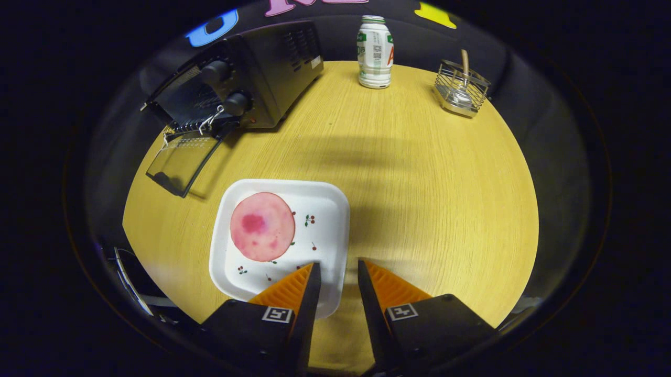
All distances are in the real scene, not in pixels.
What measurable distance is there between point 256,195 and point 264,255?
0.285 feet

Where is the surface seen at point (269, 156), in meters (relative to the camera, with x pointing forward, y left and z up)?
(0.226, 0.102, 0.064)

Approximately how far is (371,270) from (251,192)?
178 mm

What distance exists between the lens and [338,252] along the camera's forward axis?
164 millimetres

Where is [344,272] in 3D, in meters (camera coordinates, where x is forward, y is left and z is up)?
(0.153, -0.004, -0.087)

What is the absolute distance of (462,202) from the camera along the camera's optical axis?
0.174 meters

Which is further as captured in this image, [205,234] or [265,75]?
[205,234]

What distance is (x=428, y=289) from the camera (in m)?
0.140

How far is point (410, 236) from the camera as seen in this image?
16.7 cm

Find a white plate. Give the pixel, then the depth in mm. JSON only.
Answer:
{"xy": [325, 210], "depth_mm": 186}

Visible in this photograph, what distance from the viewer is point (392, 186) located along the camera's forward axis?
191 millimetres

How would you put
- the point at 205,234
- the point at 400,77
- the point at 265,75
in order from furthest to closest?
the point at 400,77 > the point at 205,234 > the point at 265,75

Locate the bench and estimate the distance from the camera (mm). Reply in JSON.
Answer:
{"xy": [419, 183], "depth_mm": 189}

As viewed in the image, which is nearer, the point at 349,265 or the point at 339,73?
the point at 349,265

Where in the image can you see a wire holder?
[462, 89]

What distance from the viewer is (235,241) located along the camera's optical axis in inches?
7.18

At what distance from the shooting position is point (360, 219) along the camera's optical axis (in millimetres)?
180

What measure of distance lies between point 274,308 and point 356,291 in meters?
0.105

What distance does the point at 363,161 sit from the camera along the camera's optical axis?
20.7 cm

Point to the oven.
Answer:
(246, 78)

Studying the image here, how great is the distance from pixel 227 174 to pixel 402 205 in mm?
252

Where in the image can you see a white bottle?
(375,52)
